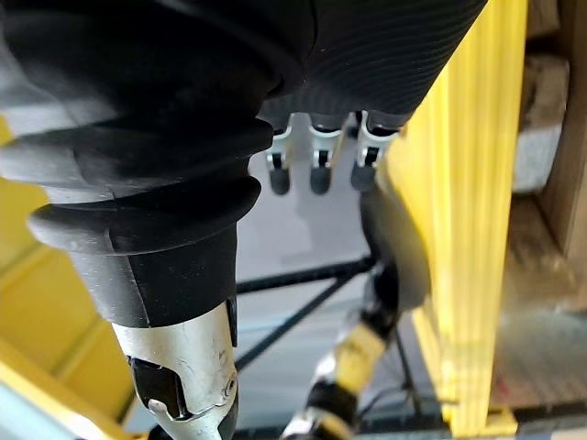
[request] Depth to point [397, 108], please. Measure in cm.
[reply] Somewhere near 10.0 centimetres.
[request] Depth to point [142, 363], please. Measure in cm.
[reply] Somewhere near 7.2 centimetres.
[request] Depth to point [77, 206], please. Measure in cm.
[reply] Somewhere near 5.2 centimetres.
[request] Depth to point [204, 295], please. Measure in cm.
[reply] Somewhere near 6.7 centimetres.
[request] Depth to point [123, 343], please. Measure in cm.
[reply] Somewhere near 7.1 centimetres.
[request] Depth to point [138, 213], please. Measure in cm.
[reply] Somewhere near 5.1 centimetres.
